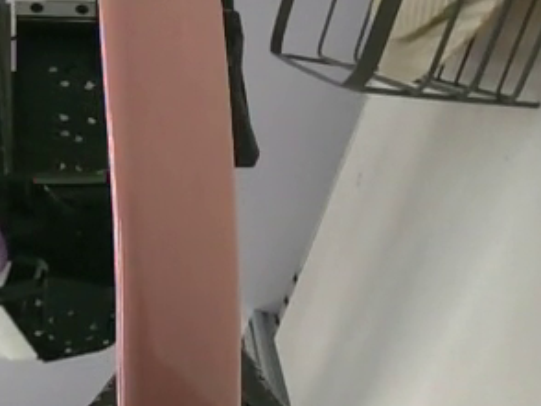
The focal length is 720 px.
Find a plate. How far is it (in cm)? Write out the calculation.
Pixel: (164, 184)
Opposite edges: (117, 246), (236, 241)
Apparent span = sqrt((236 - 117)^2 + (246 - 241)^2) = 119 px
Physical span ≈ 1.4 cm
Distance from the camera = focal length * physical span / apparent span = 720 * 1.4 / 119 = 8.5 cm
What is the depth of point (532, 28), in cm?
41.2
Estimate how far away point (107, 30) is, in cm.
8.3
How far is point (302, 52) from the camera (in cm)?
73.4
